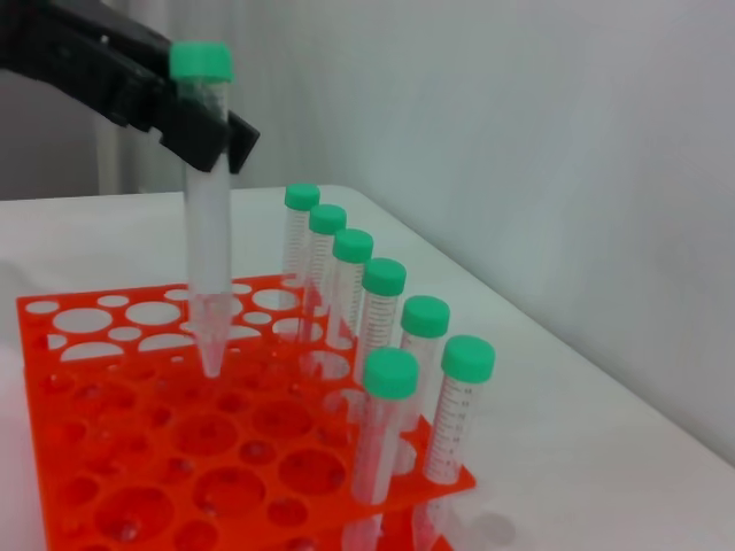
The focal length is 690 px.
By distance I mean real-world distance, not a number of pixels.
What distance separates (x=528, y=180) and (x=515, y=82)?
7.7 centimetres

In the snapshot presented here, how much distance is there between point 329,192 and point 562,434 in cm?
39.9

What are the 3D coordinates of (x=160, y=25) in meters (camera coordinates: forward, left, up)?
(1.186, 0.363, 0.425)

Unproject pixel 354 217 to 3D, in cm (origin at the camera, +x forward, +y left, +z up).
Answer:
(68.3, 2.1, 5.9)

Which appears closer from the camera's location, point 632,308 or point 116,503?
point 116,503

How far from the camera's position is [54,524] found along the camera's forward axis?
0.26m

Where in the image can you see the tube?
[208, 254]

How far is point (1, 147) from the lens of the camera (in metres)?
1.24

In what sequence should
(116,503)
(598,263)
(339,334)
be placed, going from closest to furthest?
1. (116,503)
2. (339,334)
3. (598,263)

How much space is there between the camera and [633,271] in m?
0.48

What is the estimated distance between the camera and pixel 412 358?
0.838 ft

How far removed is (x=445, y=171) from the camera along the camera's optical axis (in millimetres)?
626

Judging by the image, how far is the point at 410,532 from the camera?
304mm

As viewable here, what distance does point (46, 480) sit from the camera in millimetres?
273

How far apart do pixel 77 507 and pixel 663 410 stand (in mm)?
372

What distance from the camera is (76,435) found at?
303 mm

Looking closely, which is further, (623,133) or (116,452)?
(623,133)

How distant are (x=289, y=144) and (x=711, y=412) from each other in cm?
58.4
